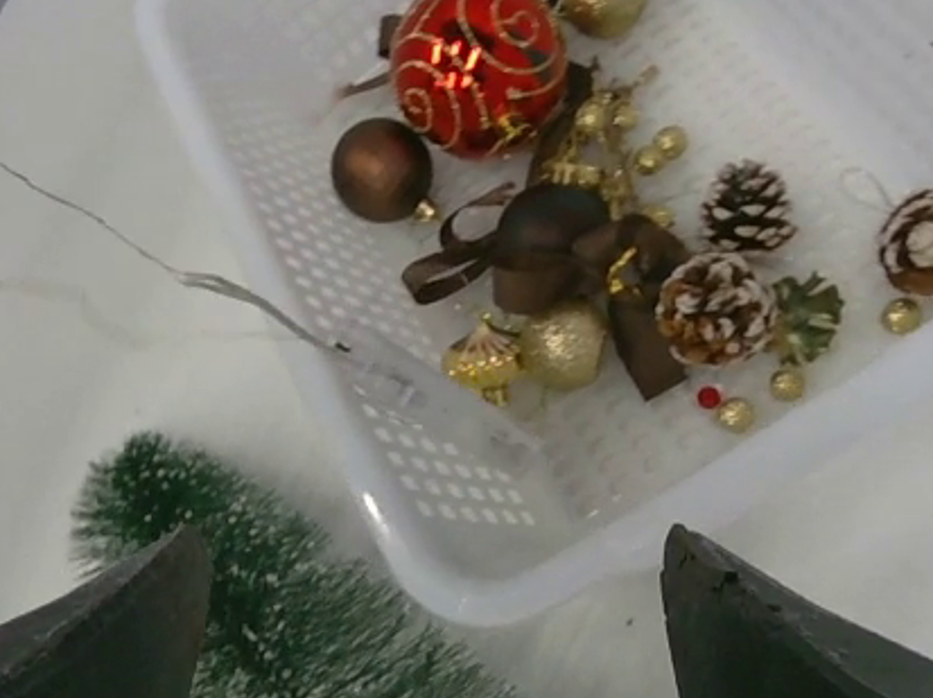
(1) To have a horizontal scan of the image reach the red bauble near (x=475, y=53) before the gold glitter ball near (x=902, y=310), should it begin at the right or left edge?
Solution: Left.
(2) The gold glitter ball would fall on which page of a book spread, right or left, if the image is printed as-is?
Solution: Right.
